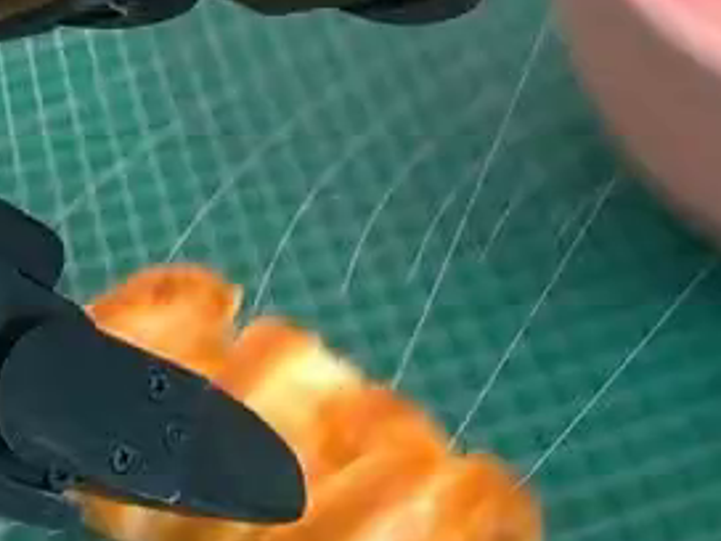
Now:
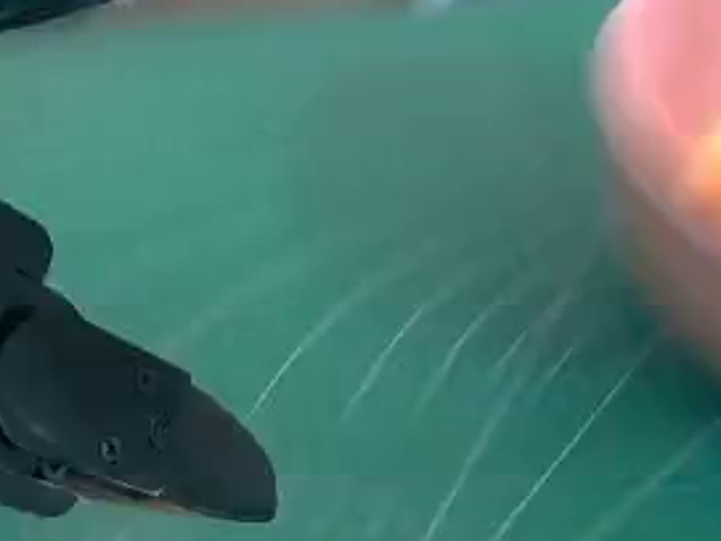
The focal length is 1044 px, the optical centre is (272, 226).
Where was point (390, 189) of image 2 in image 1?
[283, 18]
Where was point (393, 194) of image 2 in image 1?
[287, 24]
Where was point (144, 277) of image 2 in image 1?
out of view
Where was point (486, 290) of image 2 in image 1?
[408, 135]
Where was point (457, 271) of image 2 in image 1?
[371, 114]
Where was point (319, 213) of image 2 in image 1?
[196, 55]
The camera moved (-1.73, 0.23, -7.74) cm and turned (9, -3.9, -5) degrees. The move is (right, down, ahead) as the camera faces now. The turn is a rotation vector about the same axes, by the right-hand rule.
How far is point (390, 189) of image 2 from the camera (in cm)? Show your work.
In image 1: (283, 18)
Lens distortion: small
With the camera's turn undone = (283, 18) rotated by (-9, 3.9, 5) degrees = (364, 189)
Shift in x = 364 - 390 = -26 px
Pixels from centre = 364 - 272 = 92 px
Depth = (focal length * move right - pixels from centre * move ahead) / shift = (1044 * (-1.73) - 92 * (-7.74)) / (-26) = (-1806.12 - (-712.08)) / (-26) = -1094.04 / (-26) = 42.1 cm
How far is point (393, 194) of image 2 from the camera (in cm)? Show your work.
In image 1: (287, 24)
Lens distortion: small
With the camera's turn undone = (287, 24) rotated by (-9, 3.9, 5) degrees = (368, 195)
Shift in x = 368 - 393 = -25 px
Pixels from centre = 368 - 272 = 96 px
Depth = (focal length * move right - pixels from centre * move ahead) / shift = (1044 * (-1.73) - 96 * (-7.74)) / (-25) = (-1806.12 - (-743.04)) / (-25) = -1063.08 / (-25) = 42.5 cm
